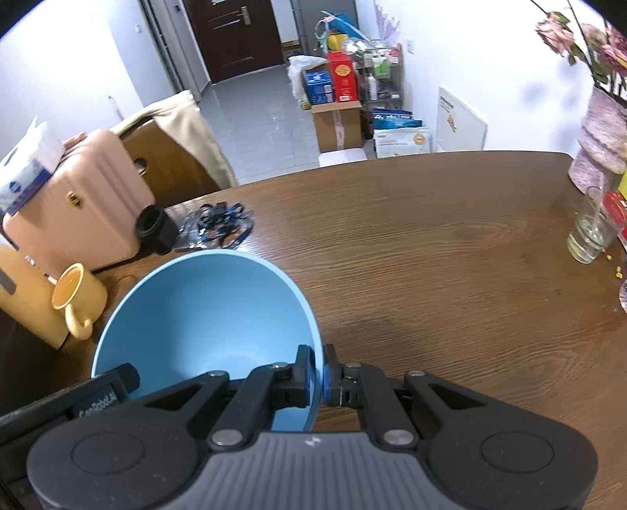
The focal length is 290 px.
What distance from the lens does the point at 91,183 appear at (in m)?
0.336

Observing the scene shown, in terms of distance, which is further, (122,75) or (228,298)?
(122,75)

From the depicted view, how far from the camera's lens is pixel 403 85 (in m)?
1.519

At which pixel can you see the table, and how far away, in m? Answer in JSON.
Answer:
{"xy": [431, 243], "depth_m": 0.394}

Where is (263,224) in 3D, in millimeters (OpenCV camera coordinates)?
(-84, -97, 470)

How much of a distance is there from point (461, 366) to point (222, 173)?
0.646 metres

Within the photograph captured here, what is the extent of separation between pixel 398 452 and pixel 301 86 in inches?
86.00

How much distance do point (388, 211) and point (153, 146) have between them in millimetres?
549

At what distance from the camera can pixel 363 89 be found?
61.45 inches

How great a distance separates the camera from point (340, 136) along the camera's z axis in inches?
68.79

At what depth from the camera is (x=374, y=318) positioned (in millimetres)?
350

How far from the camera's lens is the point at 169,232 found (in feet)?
1.522

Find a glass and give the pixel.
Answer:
(588,232)

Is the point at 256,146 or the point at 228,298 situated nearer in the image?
the point at 228,298

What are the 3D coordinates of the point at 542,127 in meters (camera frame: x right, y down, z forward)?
(0.661, -0.451, 0.557)

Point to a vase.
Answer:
(602, 144)

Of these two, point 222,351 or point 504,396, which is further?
point 504,396

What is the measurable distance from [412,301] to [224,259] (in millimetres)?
258

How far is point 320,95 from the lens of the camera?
59.55 inches

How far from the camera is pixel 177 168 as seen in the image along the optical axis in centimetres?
60.7
